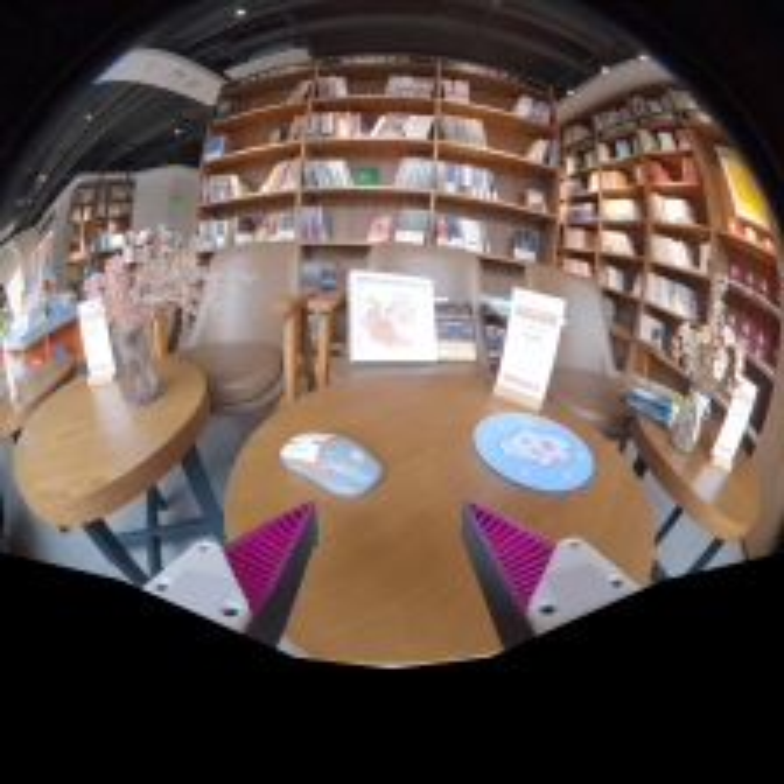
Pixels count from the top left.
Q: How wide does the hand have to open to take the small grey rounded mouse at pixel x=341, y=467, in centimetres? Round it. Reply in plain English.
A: In reality, the small grey rounded mouse at pixel x=341, y=467 is 6 centimetres wide.
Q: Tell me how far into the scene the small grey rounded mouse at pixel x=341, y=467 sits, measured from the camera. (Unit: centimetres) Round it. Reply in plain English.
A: The small grey rounded mouse at pixel x=341, y=467 lies at roughly 34 centimetres from the camera.
